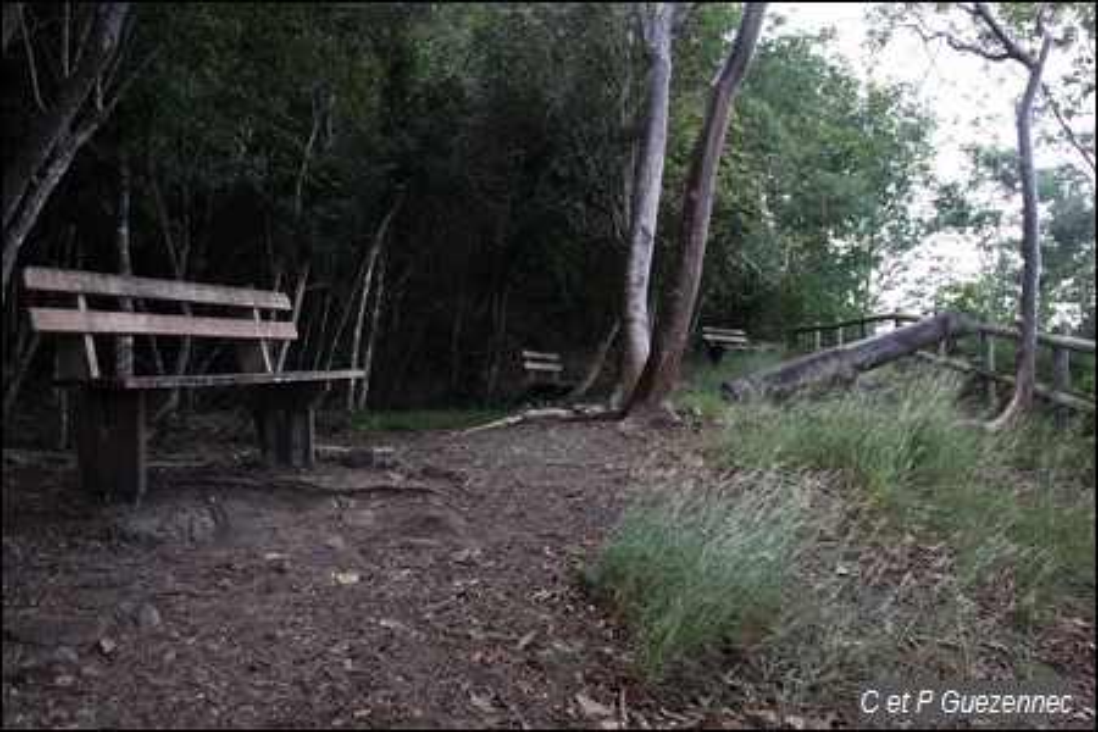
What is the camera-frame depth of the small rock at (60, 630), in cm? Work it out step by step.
Edges: (3, 630), (105, 630)
True span parallel to the image plane ≈ 30.3 cm
Span in pixels = 105 - 3 = 102 px
Focal length ≈ 750 px
Distance from the camera = focal length * true span / span in pixels = 750 * 30.3 / 102 = 222.8 cm
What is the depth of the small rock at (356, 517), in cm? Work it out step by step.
Edges: (341, 518), (376, 517)
True span parallel to the image plane ≈ 16.5 cm
Span in pixels = sqrt((376 - 341)^2 + (518 - 517)^2) = 35 px
Distance from the camera = focal length * true span / span in pixels = 750 * 16.5 / 35 = 353.6 cm
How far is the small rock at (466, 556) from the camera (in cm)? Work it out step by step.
Edges: (450, 556), (482, 556)
True span parallel to the image plane ≈ 13.7 cm
Span in pixels = 482 - 450 = 32 px
Distance from the camera = focal length * true span / span in pixels = 750 * 13.7 / 32 = 321.1 cm
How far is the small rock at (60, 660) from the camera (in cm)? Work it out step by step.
Edges: (46, 661), (79, 661)
True span parallel to the image plane ≈ 9.6 cm
Span in pixels = 79 - 46 = 33 px
Distance from the camera = focal length * true span / span in pixels = 750 * 9.6 / 33 = 218.2 cm
